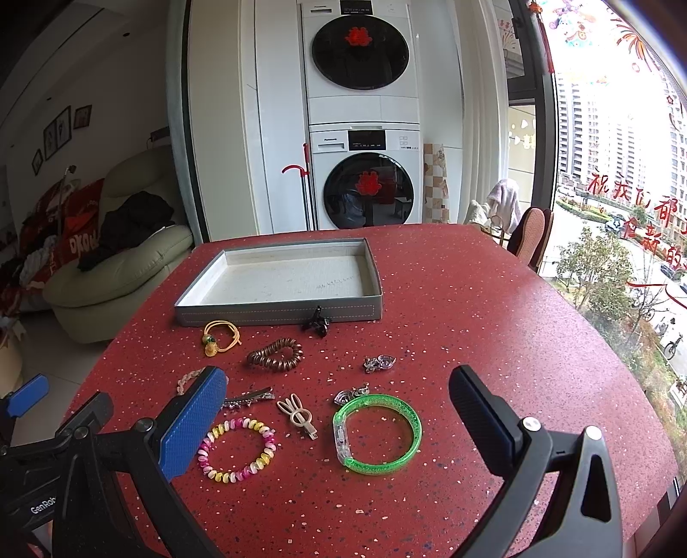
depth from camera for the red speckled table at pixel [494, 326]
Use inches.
around 11.7 inches

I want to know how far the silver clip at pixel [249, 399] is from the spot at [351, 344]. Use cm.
around 13.0 centimeters

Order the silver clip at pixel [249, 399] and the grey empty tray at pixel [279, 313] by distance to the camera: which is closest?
the silver clip

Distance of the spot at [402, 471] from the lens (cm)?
around 16.5 centimeters

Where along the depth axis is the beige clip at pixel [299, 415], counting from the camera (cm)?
around 21.5 centimeters

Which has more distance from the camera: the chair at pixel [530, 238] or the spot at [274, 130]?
the spot at [274, 130]

